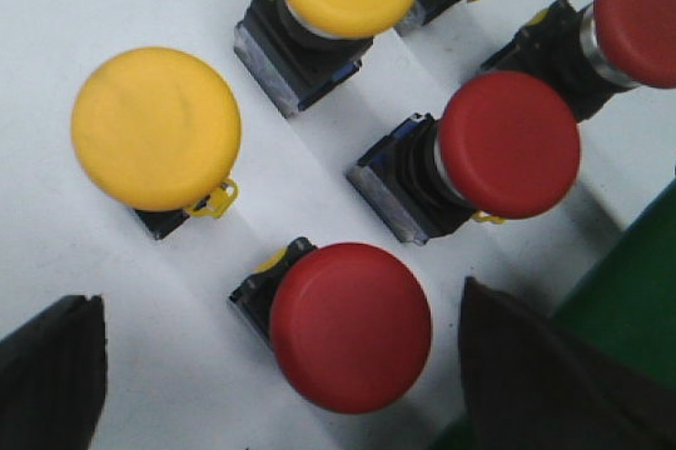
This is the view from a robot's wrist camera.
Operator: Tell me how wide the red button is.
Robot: 1.5 in
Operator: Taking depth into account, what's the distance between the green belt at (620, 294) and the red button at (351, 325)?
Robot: 3.1 in
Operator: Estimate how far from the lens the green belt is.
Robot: 6.5 in
